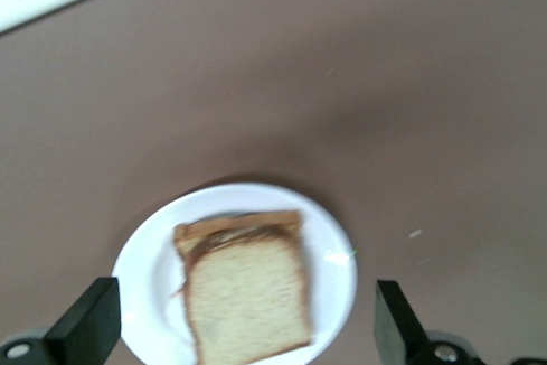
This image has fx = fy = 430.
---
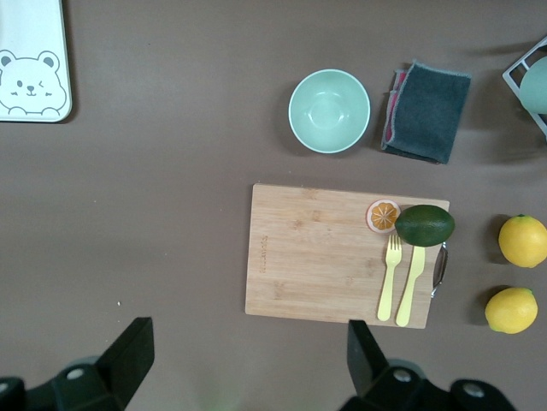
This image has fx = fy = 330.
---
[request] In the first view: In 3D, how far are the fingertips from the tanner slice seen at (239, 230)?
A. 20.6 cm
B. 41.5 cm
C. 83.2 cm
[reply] A
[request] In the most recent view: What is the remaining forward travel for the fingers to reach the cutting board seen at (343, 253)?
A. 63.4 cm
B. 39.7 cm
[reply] B
